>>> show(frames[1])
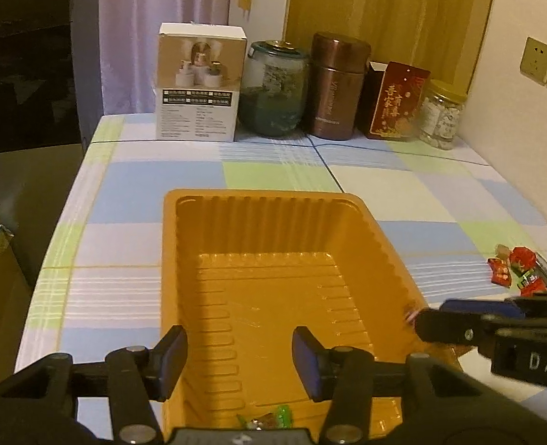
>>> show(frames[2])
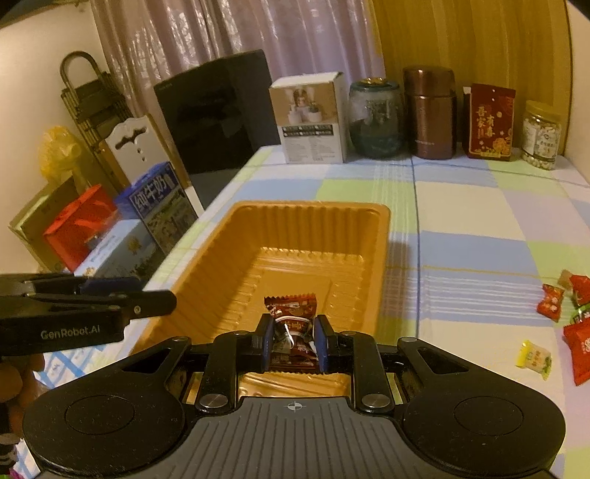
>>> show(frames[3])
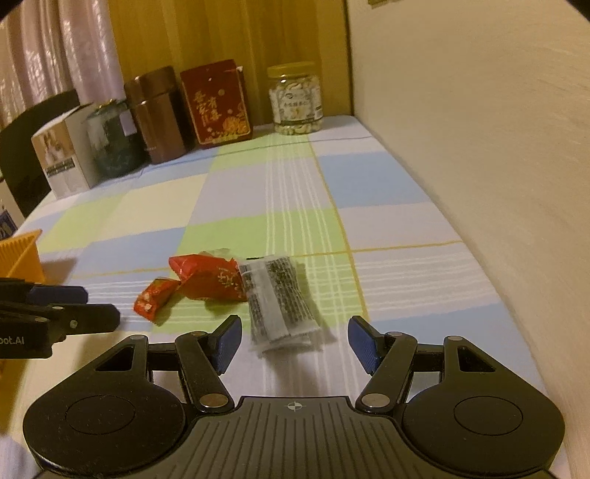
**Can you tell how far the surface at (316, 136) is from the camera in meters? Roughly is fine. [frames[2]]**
About 0.54 metres

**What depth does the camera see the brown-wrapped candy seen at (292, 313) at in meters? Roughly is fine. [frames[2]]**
About 0.14 metres

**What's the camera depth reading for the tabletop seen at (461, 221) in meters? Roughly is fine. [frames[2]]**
About 0.36 metres

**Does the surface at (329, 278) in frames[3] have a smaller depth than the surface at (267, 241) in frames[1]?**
Yes

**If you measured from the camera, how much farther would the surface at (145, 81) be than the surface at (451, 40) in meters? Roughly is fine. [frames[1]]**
About 0.70 metres

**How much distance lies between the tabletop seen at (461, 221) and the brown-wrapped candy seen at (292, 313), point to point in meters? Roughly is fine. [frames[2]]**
About 0.34 metres

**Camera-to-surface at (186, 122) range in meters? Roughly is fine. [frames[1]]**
About 0.55 metres

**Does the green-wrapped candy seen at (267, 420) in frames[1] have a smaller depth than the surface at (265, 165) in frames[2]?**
Yes

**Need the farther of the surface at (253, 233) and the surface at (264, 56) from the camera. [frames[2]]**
The surface at (264, 56)

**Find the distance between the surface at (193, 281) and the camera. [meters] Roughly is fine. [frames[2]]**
About 0.29 metres

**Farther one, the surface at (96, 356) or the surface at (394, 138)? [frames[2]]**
The surface at (394, 138)

